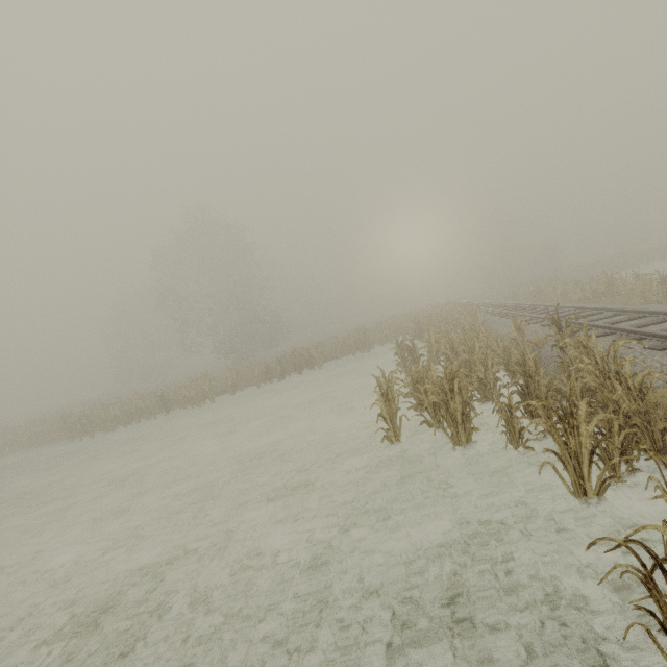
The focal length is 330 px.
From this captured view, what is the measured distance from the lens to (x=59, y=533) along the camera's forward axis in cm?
873

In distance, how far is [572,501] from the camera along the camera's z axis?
502 cm

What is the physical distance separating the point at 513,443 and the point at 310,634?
4.43m

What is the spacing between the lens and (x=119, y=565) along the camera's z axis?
6547 mm

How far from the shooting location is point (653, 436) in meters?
4.94

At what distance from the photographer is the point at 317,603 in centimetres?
443

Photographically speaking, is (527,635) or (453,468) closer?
(527,635)

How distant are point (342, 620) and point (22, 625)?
18.6 ft

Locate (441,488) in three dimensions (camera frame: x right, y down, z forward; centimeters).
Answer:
(201, 289, 622)

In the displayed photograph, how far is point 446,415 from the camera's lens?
6.77 meters

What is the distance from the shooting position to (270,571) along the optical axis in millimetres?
5262

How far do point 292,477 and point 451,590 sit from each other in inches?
191

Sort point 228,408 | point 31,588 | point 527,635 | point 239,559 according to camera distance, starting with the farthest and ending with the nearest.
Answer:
point 228,408 → point 31,588 → point 239,559 → point 527,635

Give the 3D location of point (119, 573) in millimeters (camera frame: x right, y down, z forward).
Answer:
(-4031, 4522, 6277)

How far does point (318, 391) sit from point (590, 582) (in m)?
14.1

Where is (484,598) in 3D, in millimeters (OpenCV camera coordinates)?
(1757, 3094, 3891)

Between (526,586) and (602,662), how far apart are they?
2.99 feet

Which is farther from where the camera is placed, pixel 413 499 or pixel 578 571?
pixel 413 499

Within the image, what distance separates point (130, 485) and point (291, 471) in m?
6.13

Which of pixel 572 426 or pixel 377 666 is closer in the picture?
pixel 377 666

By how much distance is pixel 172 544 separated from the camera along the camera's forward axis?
677cm

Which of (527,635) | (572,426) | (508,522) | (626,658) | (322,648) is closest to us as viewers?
(626,658)
